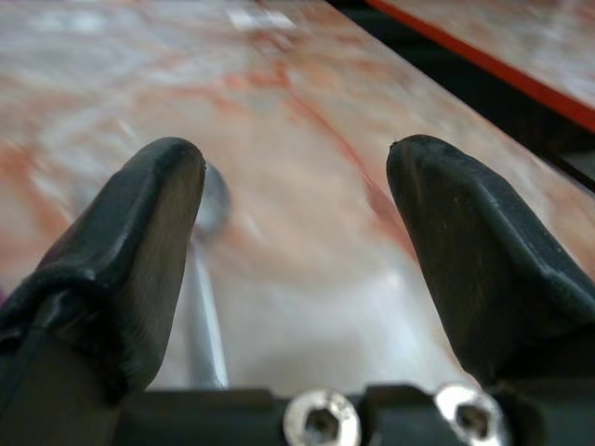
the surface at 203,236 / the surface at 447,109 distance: 28 centimetres
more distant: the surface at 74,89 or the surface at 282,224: The surface at 74,89
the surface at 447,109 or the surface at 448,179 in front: The surface at 448,179
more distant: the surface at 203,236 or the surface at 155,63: The surface at 155,63
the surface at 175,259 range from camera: 8 centimetres
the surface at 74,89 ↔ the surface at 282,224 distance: 28 centimetres
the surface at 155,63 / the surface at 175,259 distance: 42 centimetres
